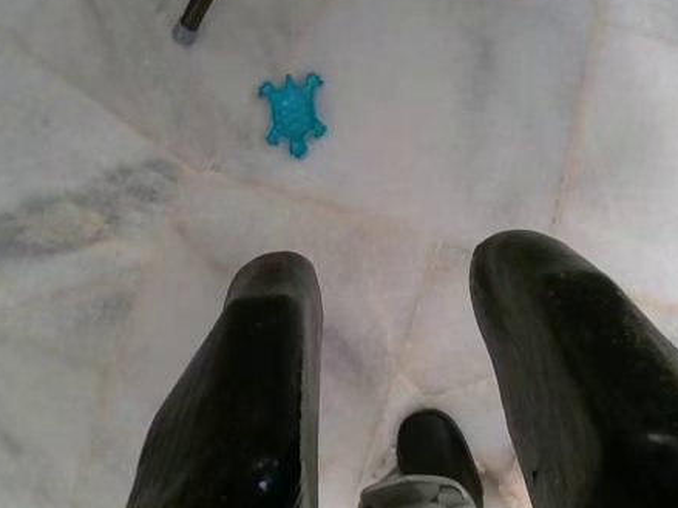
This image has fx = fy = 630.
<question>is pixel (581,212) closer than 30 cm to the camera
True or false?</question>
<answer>False.</answer>
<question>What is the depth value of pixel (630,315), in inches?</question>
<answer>About 2.6 in.</answer>
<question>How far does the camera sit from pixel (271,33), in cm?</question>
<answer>About 70.5 cm.</answer>
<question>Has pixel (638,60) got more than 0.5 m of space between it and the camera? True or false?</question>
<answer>True.</answer>
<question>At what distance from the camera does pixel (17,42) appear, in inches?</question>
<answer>About 30.8 in.</answer>
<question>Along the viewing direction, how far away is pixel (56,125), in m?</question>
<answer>About 0.749 m.</answer>
